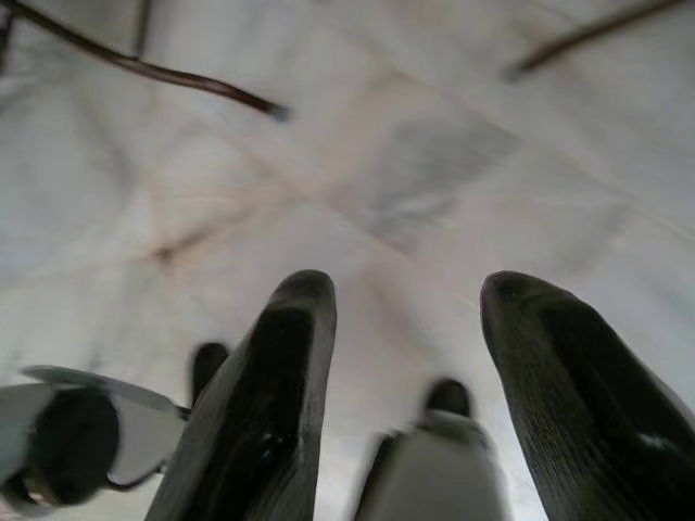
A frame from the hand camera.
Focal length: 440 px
Kindly provide the distance between the surface at (220, 32) and the surface at (433, 281). Answer in millimetres. Tell me briefly. Looks like 622mm.
Does the surface at (220, 32) fall at a range of less than 2000mm from the camera? Answer yes or no. Yes.
camera to the surface at (155, 370) distance pls
Answer in millimetres. Tell me briefly. The surface at (155, 370) sits about 704mm away.
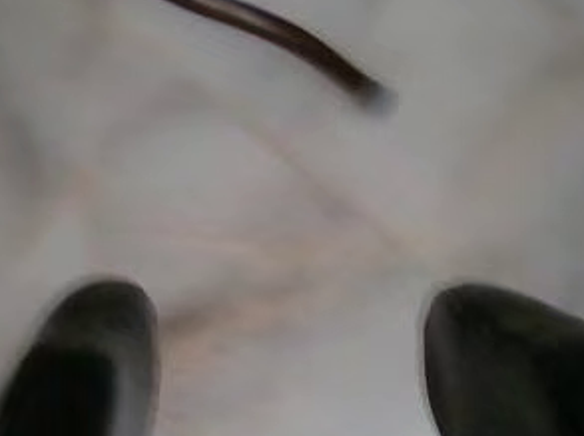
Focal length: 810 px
Kindly provide the distance between the surface at (268, 429) and the surface at (270, 271). Answer in millimetres. Tell me briefly. Looks like 129mm.
Does the surface at (559, 405) fall at a range of less than 50mm from the camera? Answer yes or no. No.
camera to the surface at (319, 353) distance pls
Answer in millimetres. Tell me briefly. The surface at (319, 353) sits about 659mm away.
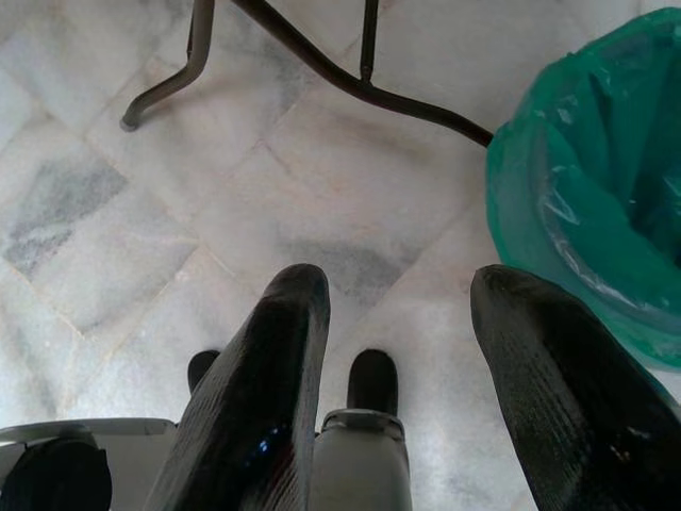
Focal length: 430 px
Kindly provide the distance between the surface at (455, 299) and the surface at (557, 99). Answer in millimetres. Tell me briefly. Looks like 329mm.
Does the surface at (18, 147) fall at a range of less than 1000mm from the camera? Answer yes or no. Yes.
camera to the surface at (455, 299) distance pls
Answer in millimetres. Tell me briefly. The surface at (455, 299) sits about 628mm away.
